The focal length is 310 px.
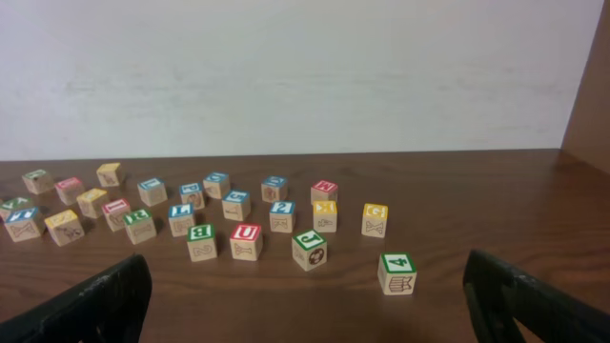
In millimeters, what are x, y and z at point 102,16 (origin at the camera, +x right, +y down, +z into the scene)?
(-341, -262, 523)

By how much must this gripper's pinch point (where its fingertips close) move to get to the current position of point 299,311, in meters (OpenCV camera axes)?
(-0.002, 0.104, 0.209)

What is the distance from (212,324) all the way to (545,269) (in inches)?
14.45

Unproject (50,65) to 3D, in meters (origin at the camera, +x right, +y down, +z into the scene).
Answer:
(-0.455, -0.190, 0.555)

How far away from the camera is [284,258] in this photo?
0.369 meters

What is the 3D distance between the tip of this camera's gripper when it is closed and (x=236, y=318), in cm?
23.7

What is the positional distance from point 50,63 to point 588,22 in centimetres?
95.8

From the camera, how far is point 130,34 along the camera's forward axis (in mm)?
535

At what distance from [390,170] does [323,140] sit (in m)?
0.145

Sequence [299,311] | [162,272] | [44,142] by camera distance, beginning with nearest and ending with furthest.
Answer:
1. [299,311]
2. [162,272]
3. [44,142]

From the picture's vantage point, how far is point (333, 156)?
0.627m

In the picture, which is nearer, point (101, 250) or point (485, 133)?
point (101, 250)

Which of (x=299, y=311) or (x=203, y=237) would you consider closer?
(x=299, y=311)

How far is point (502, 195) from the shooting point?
48.7 centimetres

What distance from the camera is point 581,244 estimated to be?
384 mm

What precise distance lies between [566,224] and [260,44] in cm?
54.2

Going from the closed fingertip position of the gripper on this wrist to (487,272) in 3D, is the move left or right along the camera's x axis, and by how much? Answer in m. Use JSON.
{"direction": "right", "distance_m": 0.050}

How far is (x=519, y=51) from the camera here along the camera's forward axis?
0.559m

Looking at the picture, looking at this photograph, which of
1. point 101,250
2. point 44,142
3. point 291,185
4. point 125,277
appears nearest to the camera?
point 125,277

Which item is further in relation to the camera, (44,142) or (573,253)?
(44,142)

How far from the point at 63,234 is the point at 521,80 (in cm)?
78.7

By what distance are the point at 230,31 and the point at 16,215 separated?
1.357ft

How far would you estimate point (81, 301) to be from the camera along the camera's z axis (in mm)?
67

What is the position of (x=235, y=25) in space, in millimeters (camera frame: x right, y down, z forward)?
(-114, -250, 532)

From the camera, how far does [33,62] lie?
0.553 m

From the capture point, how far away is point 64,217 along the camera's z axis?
0.398 meters

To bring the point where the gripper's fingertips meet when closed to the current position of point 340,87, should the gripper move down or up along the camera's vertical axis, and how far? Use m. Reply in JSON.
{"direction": "up", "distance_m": 0.190}
